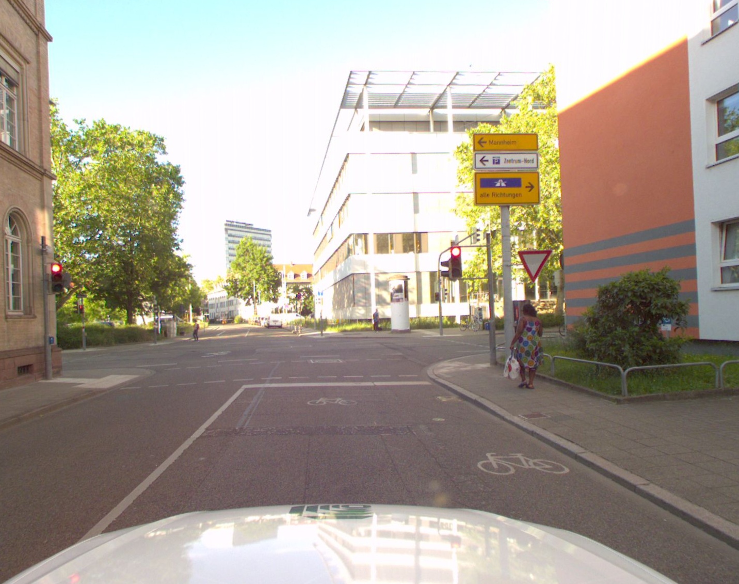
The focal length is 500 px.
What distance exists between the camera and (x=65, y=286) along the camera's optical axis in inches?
526

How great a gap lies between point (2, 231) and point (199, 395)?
687 centimetres

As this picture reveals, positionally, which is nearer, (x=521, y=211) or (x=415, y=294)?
(x=521, y=211)

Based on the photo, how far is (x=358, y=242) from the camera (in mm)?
52553

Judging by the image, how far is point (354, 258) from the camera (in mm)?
47307

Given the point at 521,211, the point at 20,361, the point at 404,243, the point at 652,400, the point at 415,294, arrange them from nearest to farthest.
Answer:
the point at 652,400 < the point at 20,361 < the point at 521,211 < the point at 415,294 < the point at 404,243

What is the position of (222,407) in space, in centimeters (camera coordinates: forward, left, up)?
(834, 257, -197)

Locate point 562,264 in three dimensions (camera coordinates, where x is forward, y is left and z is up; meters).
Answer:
(19.45, -7.04, 0.98)

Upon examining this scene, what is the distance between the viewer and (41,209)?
13796mm

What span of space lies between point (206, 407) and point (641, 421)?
6.68m

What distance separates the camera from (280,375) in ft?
41.8

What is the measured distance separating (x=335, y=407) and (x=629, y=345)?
5342 mm

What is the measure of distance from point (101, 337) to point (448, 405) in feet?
102

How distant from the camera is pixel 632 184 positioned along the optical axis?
1468cm

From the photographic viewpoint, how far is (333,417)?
25.0 ft

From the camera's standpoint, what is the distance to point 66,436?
6.79 metres

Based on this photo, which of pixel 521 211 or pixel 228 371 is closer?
pixel 228 371

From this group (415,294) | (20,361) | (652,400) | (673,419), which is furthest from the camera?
(415,294)

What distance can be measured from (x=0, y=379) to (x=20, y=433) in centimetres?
509

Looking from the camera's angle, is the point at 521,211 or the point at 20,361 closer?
the point at 20,361

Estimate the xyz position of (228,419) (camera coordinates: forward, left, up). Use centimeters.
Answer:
(732, 214, -191)

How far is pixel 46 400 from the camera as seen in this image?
9637 mm

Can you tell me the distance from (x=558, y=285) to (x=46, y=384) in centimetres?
1712
